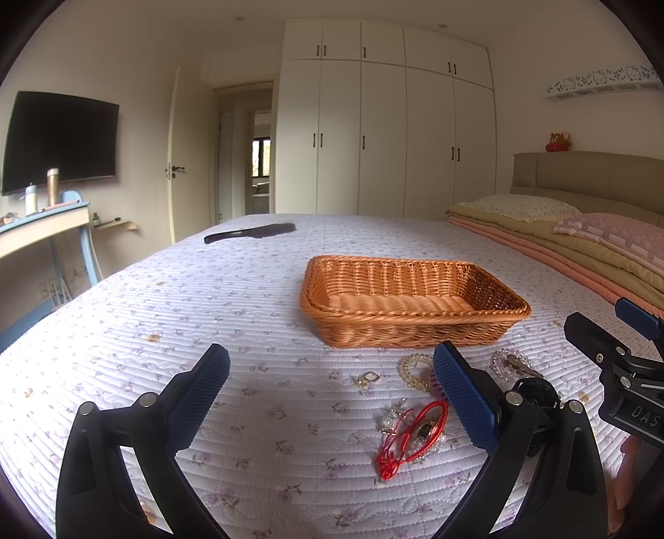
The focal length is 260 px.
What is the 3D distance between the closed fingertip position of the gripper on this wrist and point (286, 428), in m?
0.102

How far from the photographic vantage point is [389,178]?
2.058m

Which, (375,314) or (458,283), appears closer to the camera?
(375,314)

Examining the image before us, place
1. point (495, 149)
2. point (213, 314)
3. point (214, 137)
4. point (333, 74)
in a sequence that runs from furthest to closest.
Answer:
point (214, 137) → point (495, 149) → point (333, 74) → point (213, 314)

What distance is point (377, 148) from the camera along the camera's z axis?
1.969 m

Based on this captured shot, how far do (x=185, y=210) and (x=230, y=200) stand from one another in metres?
1.673

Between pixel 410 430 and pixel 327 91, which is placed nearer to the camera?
pixel 410 430

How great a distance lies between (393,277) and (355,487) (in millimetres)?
325

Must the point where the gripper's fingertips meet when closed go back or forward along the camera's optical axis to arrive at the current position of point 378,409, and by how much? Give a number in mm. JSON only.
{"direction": "forward", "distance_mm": 65}

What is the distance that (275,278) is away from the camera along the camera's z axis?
0.475 m

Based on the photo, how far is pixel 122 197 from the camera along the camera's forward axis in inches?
53.70

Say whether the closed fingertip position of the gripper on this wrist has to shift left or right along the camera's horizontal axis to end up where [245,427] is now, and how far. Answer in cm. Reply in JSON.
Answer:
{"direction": "left", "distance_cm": 6.8}

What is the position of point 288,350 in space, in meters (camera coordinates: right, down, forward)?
(-0.048, 0.085, 0.274)

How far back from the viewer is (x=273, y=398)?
20.4cm

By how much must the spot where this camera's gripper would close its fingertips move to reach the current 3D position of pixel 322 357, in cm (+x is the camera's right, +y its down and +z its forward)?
(-1.0, 5.5, 13.4)

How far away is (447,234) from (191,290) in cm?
105.4

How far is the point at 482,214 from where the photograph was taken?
1167 mm

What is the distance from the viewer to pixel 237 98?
2891 millimetres

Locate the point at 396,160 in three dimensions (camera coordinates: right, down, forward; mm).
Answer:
(566, -982, 2002)

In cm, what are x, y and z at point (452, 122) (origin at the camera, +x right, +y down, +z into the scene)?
(111.4, -139.7, 185.2)

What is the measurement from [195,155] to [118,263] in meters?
1.410

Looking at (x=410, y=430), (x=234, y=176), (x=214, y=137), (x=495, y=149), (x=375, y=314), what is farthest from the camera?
(x=234, y=176)

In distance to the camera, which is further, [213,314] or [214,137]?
[214,137]

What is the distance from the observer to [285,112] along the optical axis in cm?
185.5

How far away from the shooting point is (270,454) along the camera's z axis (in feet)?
0.482

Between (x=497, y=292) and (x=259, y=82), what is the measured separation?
3.079m

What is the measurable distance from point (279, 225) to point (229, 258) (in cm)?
33.4
